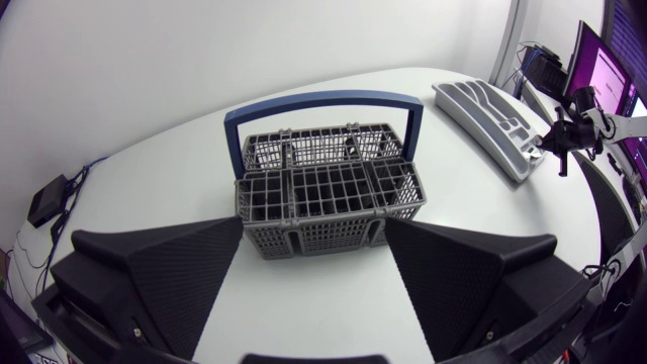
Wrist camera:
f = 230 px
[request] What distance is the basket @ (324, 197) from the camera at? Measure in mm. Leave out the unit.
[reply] 274
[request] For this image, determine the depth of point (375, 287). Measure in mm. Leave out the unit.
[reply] 285
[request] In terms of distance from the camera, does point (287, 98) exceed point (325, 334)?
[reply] No
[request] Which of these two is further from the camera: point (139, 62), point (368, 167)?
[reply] point (139, 62)
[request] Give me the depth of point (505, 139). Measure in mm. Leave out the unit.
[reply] 436
